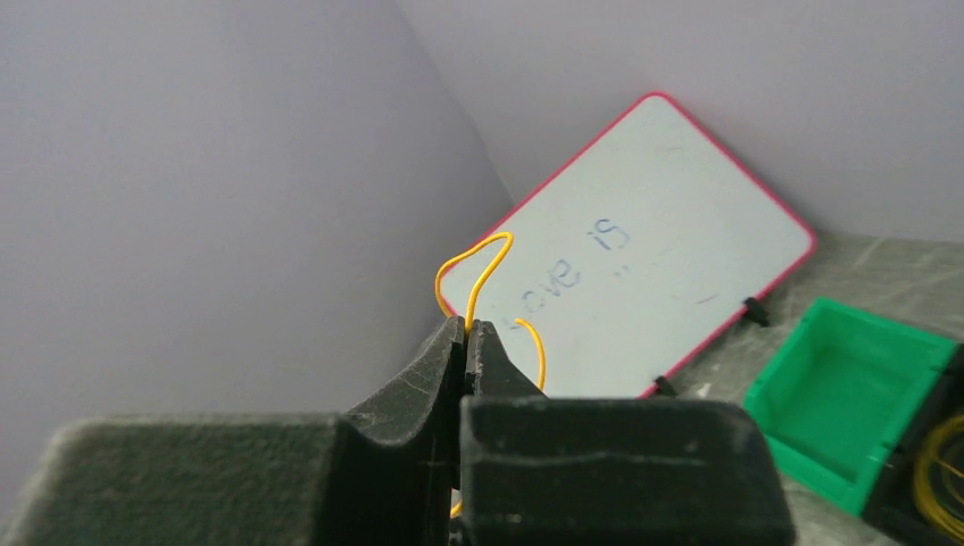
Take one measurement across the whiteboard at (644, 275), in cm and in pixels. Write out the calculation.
Real size ≈ 29.7 cm
Edge pixels: (555, 173), (704, 345)
Size in pixels = √((704 − 555)² + (345 − 173)²) = 228 px
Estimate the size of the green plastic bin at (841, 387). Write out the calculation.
Real size ≈ 18.3 cm
Edge pixels: (790, 475), (882, 317)
Size in pixels = √((882 − 790)² + (475 − 317)²) = 183 px
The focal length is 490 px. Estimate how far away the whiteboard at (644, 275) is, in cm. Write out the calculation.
Distance = focal length × real size ÷ size in pixels = 490 × 29.7 ÷ 228 = 63.8 cm
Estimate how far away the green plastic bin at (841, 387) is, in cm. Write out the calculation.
Distance = focal length × real size ÷ size in pixels = 490 × 18.3 ÷ 183 = 49.0 cm
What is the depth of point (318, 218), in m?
0.78
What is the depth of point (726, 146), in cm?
67.6
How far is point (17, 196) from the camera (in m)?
0.53
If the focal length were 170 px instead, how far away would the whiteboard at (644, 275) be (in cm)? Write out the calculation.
Distance = focal length × real size ÷ size in pixels = 170 × 29.7 ÷ 228 = 22.1 cm
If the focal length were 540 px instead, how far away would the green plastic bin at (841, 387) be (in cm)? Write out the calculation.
Distance = focal length × real size ÷ size in pixels = 540 × 18.3 ÷ 183 = 54.0 cm
